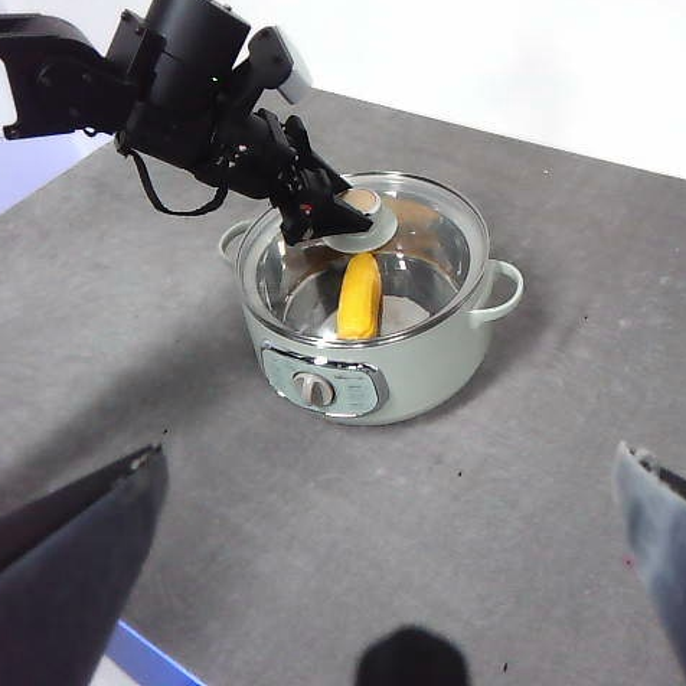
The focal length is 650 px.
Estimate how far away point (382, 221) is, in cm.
55.7
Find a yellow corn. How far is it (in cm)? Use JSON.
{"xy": [361, 288], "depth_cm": 63.8}
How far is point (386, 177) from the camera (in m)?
0.65
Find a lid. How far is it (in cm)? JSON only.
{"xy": [431, 261], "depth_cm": 67.2}
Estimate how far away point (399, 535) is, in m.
0.56
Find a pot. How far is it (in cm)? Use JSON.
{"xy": [384, 379], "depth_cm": 55.2}
